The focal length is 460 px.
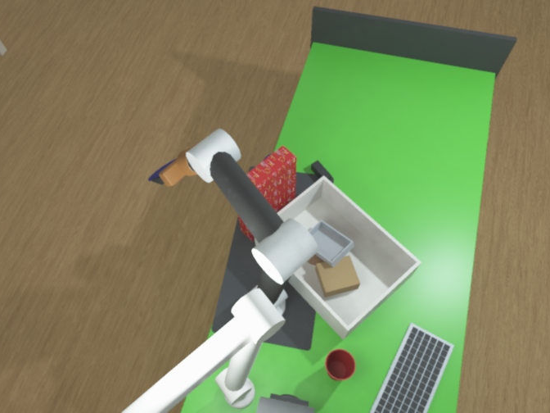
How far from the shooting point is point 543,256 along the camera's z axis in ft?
8.004

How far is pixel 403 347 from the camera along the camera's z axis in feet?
4.475

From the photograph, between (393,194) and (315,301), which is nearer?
(315,301)

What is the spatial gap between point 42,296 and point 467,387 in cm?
214.2

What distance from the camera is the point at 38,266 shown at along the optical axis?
2461mm

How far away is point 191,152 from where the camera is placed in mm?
1018

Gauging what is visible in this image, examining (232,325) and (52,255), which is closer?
(232,325)

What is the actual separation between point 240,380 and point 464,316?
2.436ft

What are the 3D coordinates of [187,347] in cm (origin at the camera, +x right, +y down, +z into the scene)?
(-43.2, 69.3, 225.0)

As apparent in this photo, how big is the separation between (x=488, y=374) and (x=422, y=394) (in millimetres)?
1065

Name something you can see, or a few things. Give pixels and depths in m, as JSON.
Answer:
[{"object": "tray", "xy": [331, 242], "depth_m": 1.492}, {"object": "block", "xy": [320, 170], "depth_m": 1.625}, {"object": "cup", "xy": [340, 365], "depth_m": 1.356}, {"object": "box", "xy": [337, 277], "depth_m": 1.424}]

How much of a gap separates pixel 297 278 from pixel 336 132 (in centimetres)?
64.2

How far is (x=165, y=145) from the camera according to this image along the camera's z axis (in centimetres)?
282.0

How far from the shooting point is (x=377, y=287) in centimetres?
146.2

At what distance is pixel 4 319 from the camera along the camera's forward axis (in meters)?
2.326

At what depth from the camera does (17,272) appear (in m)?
2.448

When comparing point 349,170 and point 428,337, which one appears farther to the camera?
point 349,170

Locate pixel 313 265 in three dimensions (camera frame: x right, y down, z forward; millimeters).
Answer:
(124, 187, 1498)
